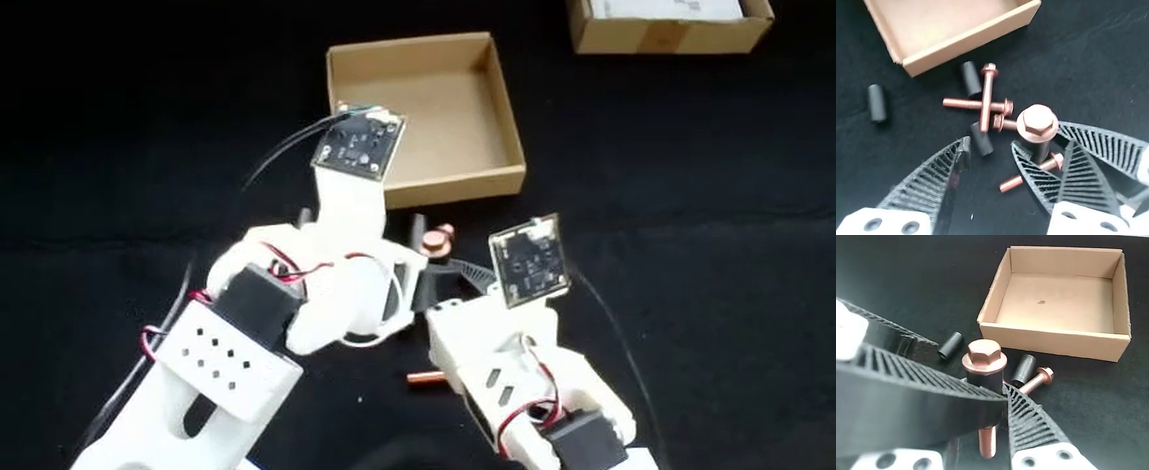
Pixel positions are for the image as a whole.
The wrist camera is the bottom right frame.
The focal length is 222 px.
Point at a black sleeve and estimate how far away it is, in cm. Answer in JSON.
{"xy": [983, 378], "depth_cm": 11.2}
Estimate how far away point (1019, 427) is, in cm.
9.3
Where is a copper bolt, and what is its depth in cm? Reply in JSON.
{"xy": [983, 355], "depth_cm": 11.0}
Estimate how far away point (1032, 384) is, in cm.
24.4
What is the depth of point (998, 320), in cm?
32.0
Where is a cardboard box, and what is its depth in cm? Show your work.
Position in the image: (1051, 340)
Edges: (989, 289), (1128, 307)
Apparent size = sqrt((1128 - 989)**2 + (307 - 289)**2) = 140 px
Physical size ~ 16.8 cm
Distance = focal length * physical size / apparent size = 222 * 16.8 / 140 = 26.6 cm
